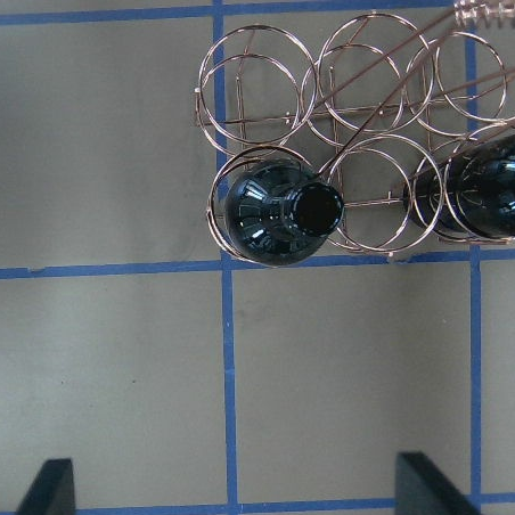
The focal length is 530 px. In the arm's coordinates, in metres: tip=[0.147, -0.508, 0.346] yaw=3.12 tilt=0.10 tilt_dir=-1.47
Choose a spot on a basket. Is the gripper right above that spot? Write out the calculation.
Basket: pixel (360, 108)
Where the gripper would land: (210, 336)
Offset right in the image ≈ 0.144 m
Offset up in the image ≈ 0.213 m
Image right, in the arm's axes = (cos(yaw), sin(yaw)) = (cos(3.12), sin(3.12)) = (-1.000, 0.022)
Image up, in the arm's axes = (-sin(yaw), cos(yaw)) = (-0.022, -1.000)
Move = offset right * image right + offset up * image up = 0.144 * (-1.000, 0.022) + 0.213 * (-0.022, -1.000) = (-0.149, -0.210) m
Goal = tip + move = (0.147, -0.508) + (-0.149, -0.210) = (-0.002, -0.718) m
Distance to move = sqrt((-0.149)^2 + (-0.210)^2) = 0.257 m
Lined up (within 0.02 m)? 0.257 >= 0.02, so no
